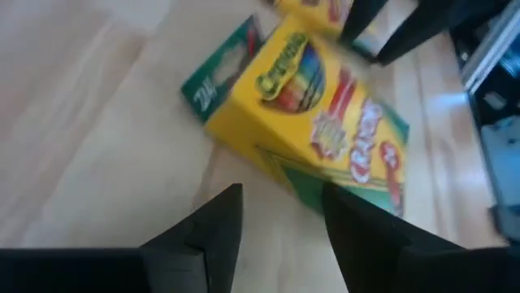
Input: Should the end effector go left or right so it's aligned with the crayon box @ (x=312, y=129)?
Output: Right.
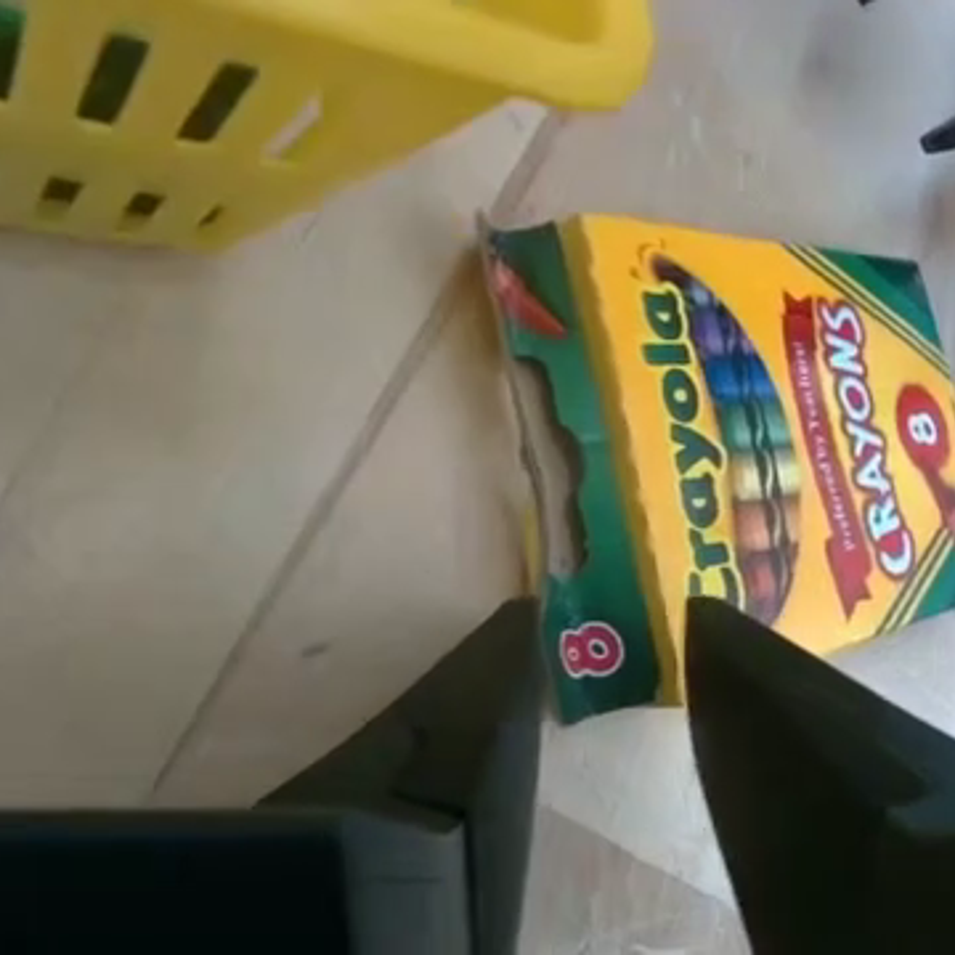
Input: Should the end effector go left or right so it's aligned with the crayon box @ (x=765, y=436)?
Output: Right.
